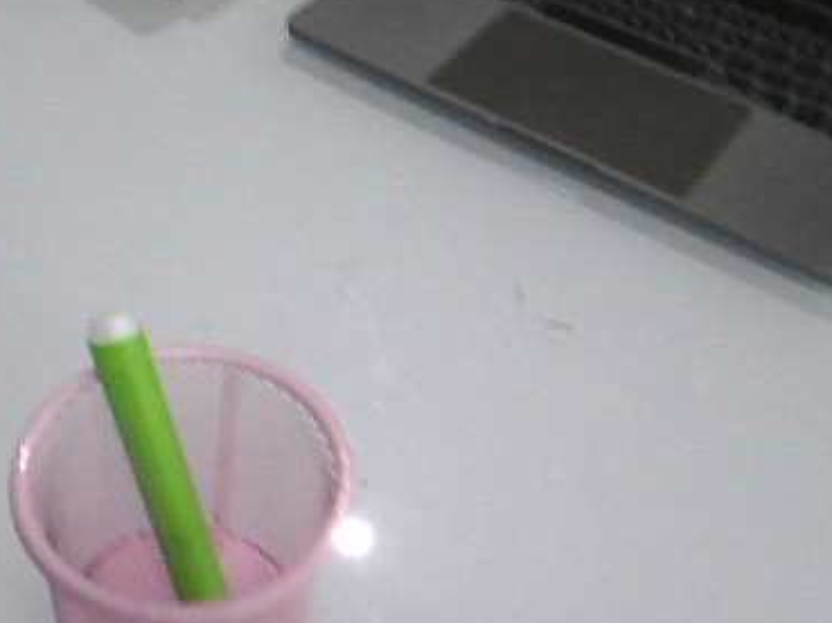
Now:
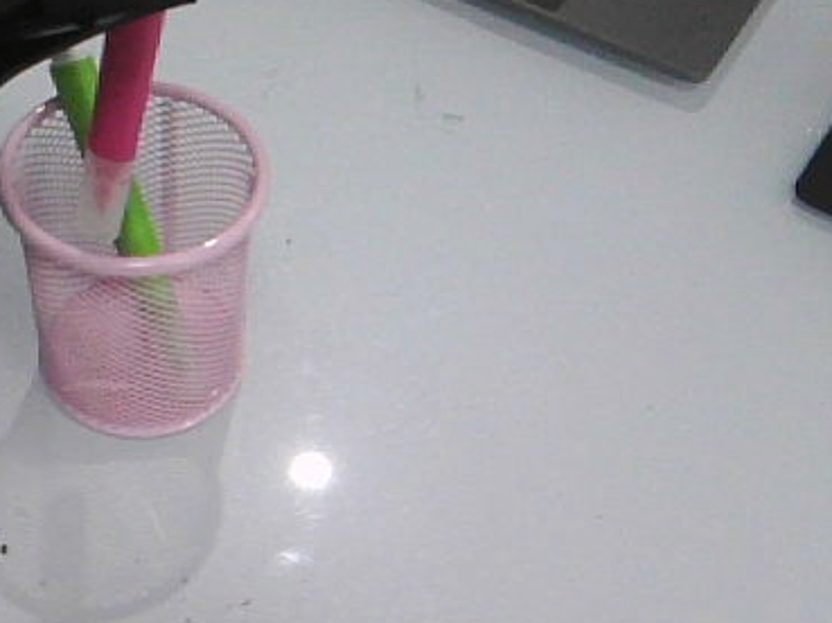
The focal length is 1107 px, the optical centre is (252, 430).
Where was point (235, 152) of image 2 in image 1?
[308, 434]
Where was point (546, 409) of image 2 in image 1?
out of view
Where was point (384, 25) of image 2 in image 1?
[480, 206]
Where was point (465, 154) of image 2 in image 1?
[572, 373]
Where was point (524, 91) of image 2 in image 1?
[642, 293]
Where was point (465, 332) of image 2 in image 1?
[572, 614]
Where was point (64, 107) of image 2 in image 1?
[102, 382]
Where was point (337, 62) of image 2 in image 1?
[424, 249]
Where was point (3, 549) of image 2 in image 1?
out of view
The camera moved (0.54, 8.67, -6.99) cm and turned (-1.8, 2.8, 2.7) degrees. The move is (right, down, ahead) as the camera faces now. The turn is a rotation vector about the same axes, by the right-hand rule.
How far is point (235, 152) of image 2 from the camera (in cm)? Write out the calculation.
Same point in image 1: (308, 434)
Lens distortion: small
Corrected for the turn = (308, 434) rotated by (1.8, -2.8, -2.7) degrees = (253, 398)
Parallax in y = 398 − 152 = 246 px
Pixels from centre = 398 − 430 = -32 px
Depth = (focal length × move down − pixels from centre × move ahead) / parallax = (1107 × 8.67 − (-32) × (-6.99)) / 246 = (9597.69 − 223.68) / 246 = 9374.01 / 246 = 38.1 cm
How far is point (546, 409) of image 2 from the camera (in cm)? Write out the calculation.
Same point in image 1: out of view, so can't triangulate
Estimated depth ≈ 43.9 cm
